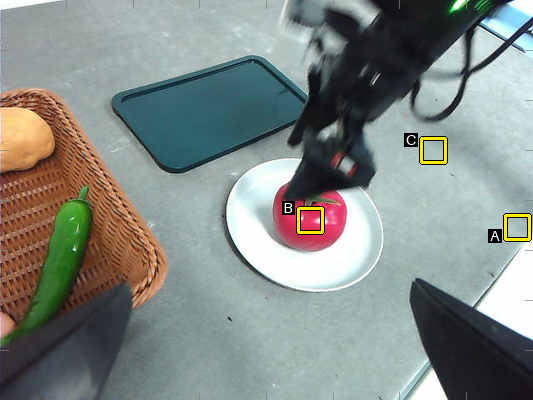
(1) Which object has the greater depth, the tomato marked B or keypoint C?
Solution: keypoint C
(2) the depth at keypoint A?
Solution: 52.4 cm
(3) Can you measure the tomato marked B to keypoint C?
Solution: 31.4 cm
